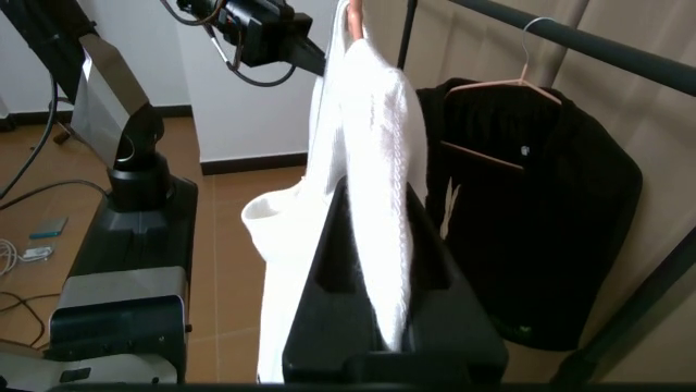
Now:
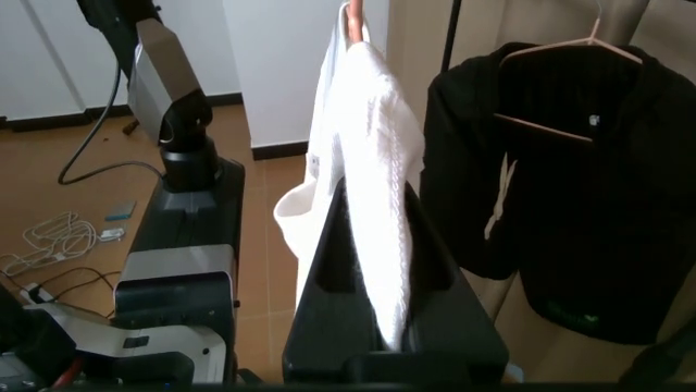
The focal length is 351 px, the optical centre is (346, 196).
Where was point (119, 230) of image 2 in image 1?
[46, 249]
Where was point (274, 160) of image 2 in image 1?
[224, 175]
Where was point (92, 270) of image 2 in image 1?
[11, 295]
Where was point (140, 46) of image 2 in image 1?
[89, 62]
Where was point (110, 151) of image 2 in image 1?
[38, 162]
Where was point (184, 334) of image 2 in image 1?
[130, 364]
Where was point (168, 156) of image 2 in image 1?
[115, 174]
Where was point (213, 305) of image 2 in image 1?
[163, 331]
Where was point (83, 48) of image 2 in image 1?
[8, 48]
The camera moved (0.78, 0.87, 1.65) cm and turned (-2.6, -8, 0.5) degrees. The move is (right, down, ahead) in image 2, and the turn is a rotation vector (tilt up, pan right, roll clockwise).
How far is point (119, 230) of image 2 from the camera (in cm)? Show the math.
In image 1: (46, 249)
Lens distortion: small
With the camera's turn undone = (46, 249) rotated by (2.6, 8, -0.5) degrees = (124, 231)
Shift in x = 124 - 119 = 5 px, too small to triangulate
Depth by eye ~ 172.0 cm
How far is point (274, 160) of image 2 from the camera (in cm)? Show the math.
In image 1: (224, 175)
Lens distortion: small
With the camera's turn undone = (224, 175) rotated by (2.6, 8, -0.5) degrees = (276, 161)
Shift in x = 276 - 274 = 2 px, too small to triangulate
Depth by eye ~ 198.8 cm
